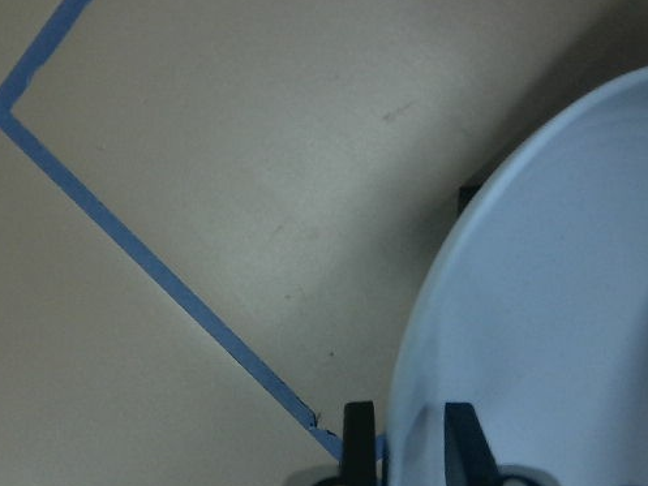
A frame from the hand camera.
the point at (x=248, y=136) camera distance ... 0.257 meters.
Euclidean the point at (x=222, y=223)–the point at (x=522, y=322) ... 0.137 meters.
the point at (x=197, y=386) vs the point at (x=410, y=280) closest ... The point at (x=410, y=280).
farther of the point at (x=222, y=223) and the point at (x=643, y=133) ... The point at (x=222, y=223).
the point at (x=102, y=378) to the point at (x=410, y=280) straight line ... 0.164 meters.
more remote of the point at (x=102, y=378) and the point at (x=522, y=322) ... The point at (x=102, y=378).
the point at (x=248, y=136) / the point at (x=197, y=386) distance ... 0.126 meters.
